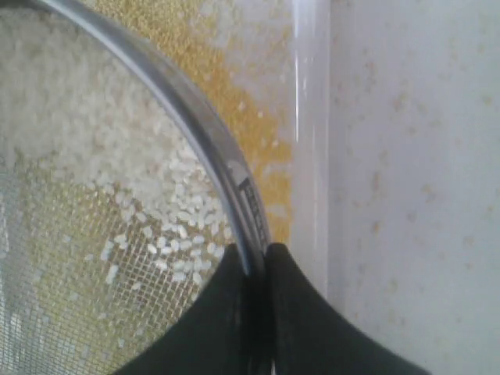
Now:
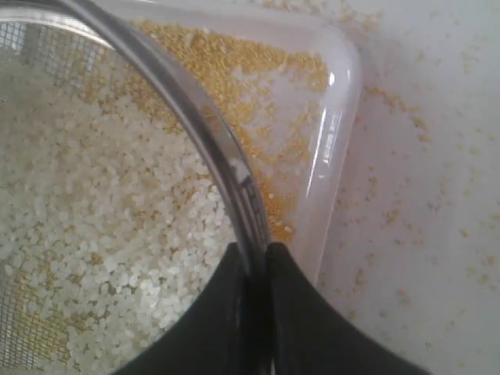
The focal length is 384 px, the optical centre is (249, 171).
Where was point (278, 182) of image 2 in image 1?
[264, 96]
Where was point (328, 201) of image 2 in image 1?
[325, 104]
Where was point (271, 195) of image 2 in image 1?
[260, 114]
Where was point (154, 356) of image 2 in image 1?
on the gripper
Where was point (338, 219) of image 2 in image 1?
[341, 122]
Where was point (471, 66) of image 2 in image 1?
out of view
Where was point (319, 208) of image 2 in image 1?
[316, 115]
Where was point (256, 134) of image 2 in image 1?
[228, 48]
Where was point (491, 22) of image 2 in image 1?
out of view
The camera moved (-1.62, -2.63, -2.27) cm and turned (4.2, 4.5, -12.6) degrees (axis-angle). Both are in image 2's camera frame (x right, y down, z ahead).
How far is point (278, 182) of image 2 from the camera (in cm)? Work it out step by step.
Same point in image 1: (264, 96)
Lens distortion: small
Without the rotation = (264, 96) rotated by (-4.2, -4.5, 12.6) degrees = (247, 126)
Parallax in y = 126 - 182 = -56 px
Pixels from centre = 126 - 171 = -45 px
Depth = (focal length × move down - pixels from centre × move ahead) / parallax = (384 × (-2.63) - (-45) × (-2.27)) / (-56) = (-1009.92 - 102.15) / (-56) = -1112.07 / (-56) = 19.9 cm
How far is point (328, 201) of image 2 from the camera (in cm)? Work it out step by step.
Same point in image 1: (325, 104)
Lens distortion: small
Without the rotation = (325, 104) rotated by (-4.2, -4.5, 12.6) degrees = (303, 148)
Parallax in y = 148 - 201 = -53 px
Pixels from centre = 148 - 171 = -23 px
Depth = (focal length × move down - pixels from centre × move ahead) / parallax = (384 × (-2.63) - (-23) × (-2.27)) / (-53) = (-1009.92 - 52.21) / (-53) = -1062.13 / (-53) = 20.0 cm
